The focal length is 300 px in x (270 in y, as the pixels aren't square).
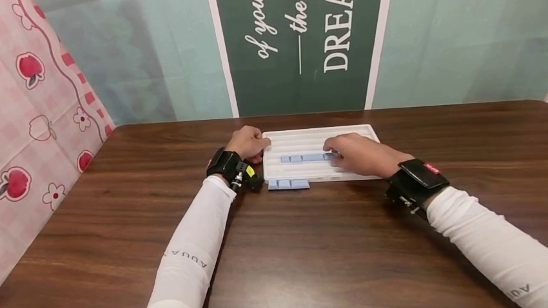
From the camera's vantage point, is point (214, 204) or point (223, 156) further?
point (223, 156)

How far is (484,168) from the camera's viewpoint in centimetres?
58.8

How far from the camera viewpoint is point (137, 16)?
21.84 inches

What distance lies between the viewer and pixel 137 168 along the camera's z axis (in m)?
0.63

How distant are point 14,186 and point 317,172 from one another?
0.55 meters

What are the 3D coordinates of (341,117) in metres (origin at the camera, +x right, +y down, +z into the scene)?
(0.153, -0.094, 0.721)

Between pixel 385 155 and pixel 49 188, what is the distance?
2.052 ft

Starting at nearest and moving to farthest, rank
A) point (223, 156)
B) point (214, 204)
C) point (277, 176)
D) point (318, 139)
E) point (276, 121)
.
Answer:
point (214, 204), point (223, 156), point (277, 176), point (318, 139), point (276, 121)

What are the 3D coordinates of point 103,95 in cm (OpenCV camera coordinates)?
(-43.1, -16.5, 68.4)

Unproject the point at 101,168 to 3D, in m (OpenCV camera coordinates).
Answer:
(-0.399, 0.039, 0.637)

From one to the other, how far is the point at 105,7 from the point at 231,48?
273mm

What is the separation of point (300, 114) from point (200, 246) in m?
0.44

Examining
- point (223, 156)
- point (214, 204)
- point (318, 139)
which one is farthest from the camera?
point (318, 139)

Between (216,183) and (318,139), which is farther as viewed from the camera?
(318,139)

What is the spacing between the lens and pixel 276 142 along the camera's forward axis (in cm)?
64.6

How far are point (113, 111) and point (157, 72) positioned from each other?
18.9 centimetres

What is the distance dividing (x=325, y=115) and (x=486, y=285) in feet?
1.42

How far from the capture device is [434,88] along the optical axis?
2.340 ft

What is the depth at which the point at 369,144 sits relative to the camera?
0.51 metres

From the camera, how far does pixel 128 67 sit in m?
0.64

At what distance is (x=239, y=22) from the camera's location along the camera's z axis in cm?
58.6

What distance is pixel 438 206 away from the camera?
43.4 cm
